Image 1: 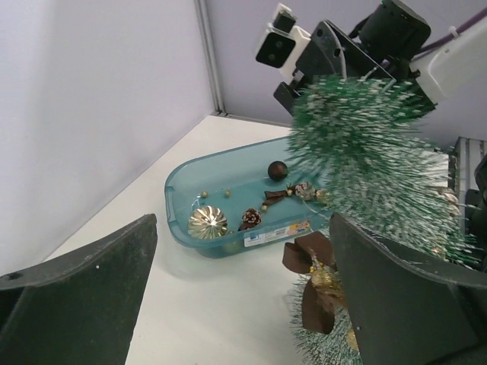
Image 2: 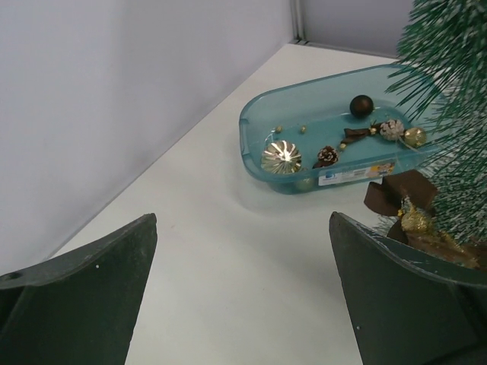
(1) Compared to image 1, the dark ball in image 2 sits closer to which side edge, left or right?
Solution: right
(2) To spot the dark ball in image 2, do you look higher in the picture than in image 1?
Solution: yes
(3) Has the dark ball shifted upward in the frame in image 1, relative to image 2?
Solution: no
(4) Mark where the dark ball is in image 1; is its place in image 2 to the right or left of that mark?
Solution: right
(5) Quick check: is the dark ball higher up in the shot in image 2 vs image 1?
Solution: yes
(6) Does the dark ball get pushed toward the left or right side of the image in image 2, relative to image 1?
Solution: right
